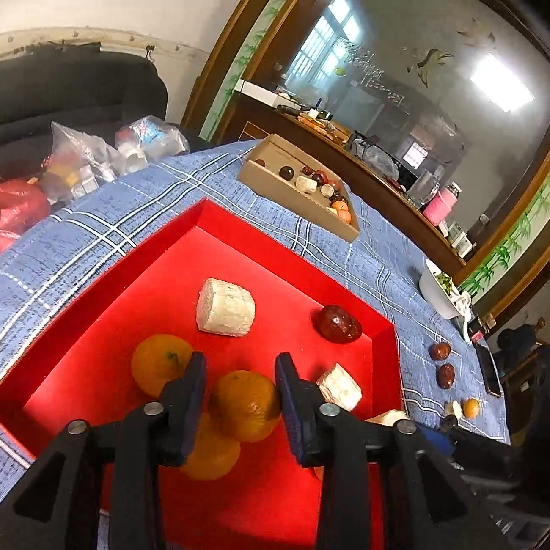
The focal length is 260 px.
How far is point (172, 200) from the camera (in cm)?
24.9
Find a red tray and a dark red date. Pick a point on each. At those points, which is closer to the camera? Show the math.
Red tray: pixel (145, 290), depth ≈ 17.2 cm
Dark red date: pixel (339, 323), depth ≈ 21.0 cm
Depths: 17.2 < 21.0
Closer to the camera: red tray
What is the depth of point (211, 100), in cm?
109.7
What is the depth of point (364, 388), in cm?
20.4
